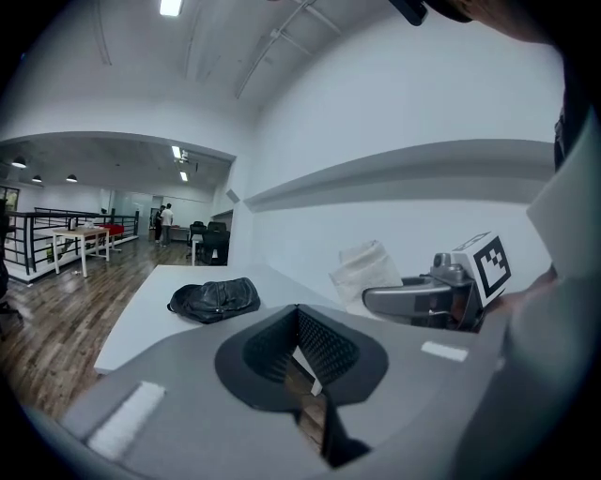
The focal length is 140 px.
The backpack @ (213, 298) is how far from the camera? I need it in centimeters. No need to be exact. About 52 centimeters.
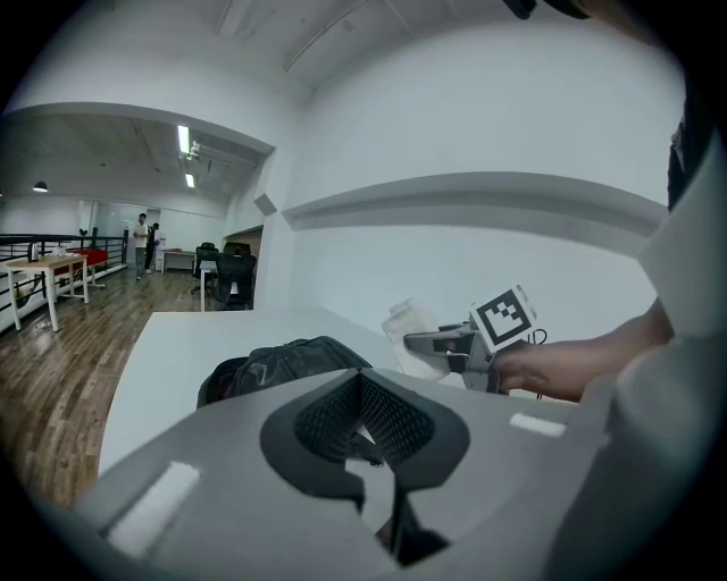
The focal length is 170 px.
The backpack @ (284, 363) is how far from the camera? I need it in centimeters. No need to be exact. About 37 centimeters.
